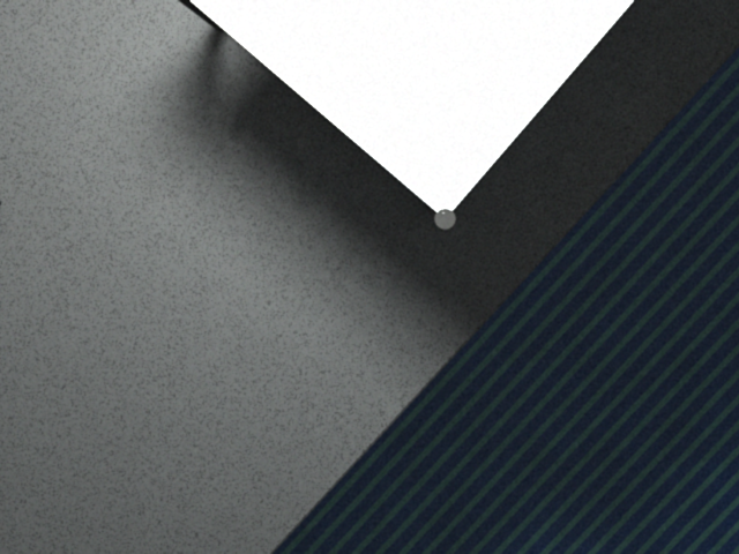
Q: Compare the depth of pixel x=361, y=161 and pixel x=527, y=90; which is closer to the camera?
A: Of pixel x=361, y=161 and pixel x=527, y=90, nearest the camera position is pixel x=527, y=90.
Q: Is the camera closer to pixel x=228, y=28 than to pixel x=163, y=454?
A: Yes.
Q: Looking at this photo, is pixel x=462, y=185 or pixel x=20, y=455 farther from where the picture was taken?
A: Seen from the camera, of pixel x=462, y=185 and pixel x=20, y=455 the further one is pixel x=20, y=455.
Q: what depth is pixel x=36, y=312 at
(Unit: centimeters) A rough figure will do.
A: From the viewpoint of this photo, pixel x=36, y=312 is 109 cm away.
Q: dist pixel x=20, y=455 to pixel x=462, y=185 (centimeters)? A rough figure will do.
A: The distance separating pixel x=20, y=455 and pixel x=462, y=185 is roughly 54 cm.
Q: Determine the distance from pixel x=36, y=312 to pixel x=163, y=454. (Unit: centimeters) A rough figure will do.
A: A straight line from pixel x=36, y=312 to pixel x=163, y=454 would be 17 cm long.
